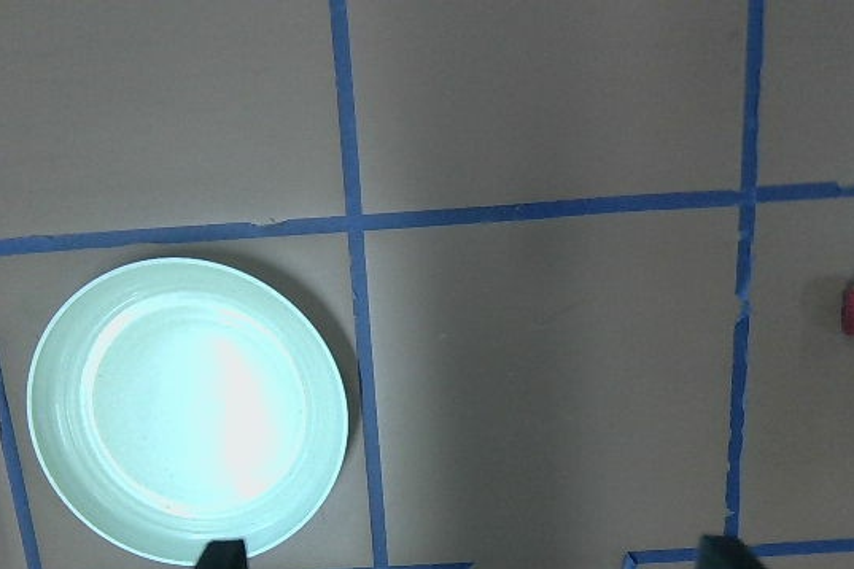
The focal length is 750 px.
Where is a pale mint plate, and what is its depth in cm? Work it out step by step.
Pixel: (186, 406)
Endpoints: (30, 432), (343, 386)
Apparent span = sqrt((343 - 30)^2 + (432 - 386)^2) = 316 px
True span: about 19.7 cm
Depth = focal length * true span / apparent span = 750 * 19.7 / 316 = 46.8 cm
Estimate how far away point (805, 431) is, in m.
0.486
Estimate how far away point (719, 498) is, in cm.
49.7
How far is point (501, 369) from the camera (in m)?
0.474
